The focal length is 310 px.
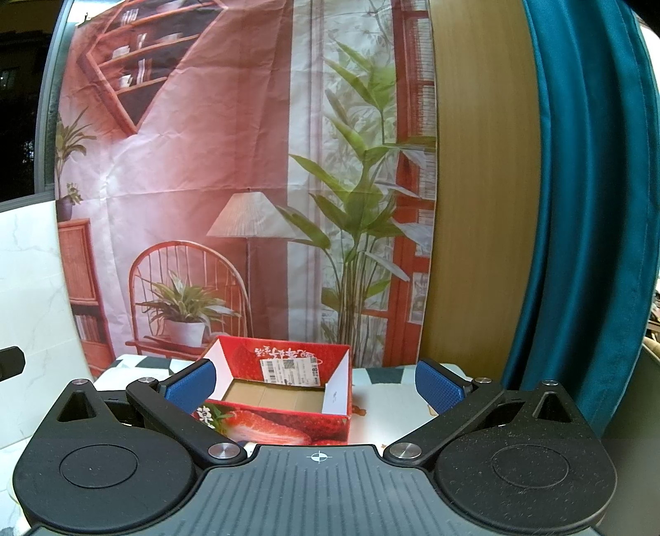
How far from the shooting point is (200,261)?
0.823 metres

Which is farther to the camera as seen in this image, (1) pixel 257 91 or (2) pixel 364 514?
(1) pixel 257 91

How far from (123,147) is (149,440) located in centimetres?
96.7

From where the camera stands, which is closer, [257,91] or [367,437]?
[367,437]

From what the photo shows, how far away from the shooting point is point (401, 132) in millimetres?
696

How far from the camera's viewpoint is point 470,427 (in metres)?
0.065

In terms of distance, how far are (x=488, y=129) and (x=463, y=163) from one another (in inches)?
4.76

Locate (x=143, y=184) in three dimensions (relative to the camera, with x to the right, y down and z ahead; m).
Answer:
(-0.500, -0.300, 0.754)

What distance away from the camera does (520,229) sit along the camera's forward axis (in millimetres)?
643

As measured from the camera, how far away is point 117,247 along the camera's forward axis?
32.06 inches

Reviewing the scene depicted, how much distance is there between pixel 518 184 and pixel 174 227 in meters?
0.922

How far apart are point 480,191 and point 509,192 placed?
0.078 m

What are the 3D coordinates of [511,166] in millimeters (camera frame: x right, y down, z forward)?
(482, -303, 612)

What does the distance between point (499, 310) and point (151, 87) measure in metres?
1.164

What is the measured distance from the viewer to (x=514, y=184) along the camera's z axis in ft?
2.036

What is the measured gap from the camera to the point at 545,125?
48.6cm

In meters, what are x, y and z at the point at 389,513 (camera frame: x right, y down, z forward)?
(0.012, 0.037, 0.040)

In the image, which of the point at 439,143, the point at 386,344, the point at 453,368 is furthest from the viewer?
the point at 386,344

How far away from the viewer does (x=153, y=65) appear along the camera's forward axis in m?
0.629

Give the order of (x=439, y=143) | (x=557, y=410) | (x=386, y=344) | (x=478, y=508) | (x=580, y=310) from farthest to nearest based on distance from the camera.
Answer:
(x=386, y=344) > (x=439, y=143) > (x=580, y=310) > (x=557, y=410) > (x=478, y=508)

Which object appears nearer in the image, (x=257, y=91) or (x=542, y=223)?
(x=542, y=223)

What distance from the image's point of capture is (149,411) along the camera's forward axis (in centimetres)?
6.8

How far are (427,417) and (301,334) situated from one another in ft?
1.431
